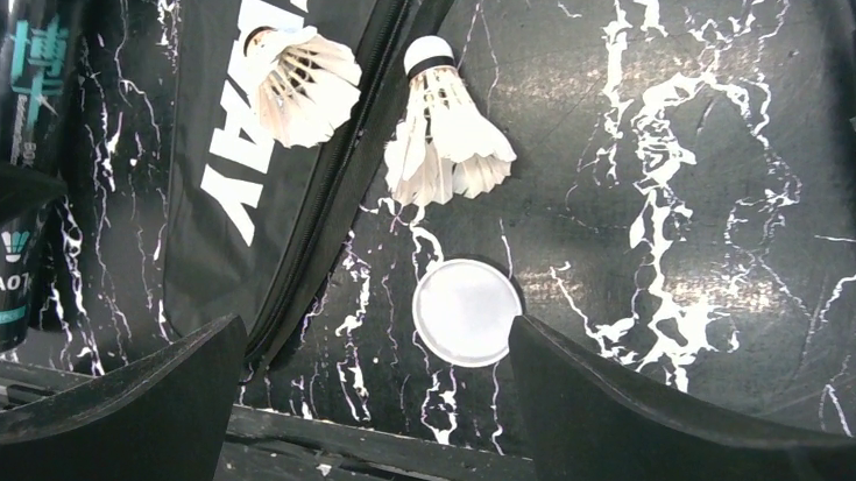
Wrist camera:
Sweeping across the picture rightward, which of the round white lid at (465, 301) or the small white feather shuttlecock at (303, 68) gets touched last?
the round white lid

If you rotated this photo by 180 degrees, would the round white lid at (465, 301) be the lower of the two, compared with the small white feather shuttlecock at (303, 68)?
no

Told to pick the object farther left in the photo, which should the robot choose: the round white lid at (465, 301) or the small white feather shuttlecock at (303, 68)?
the small white feather shuttlecock

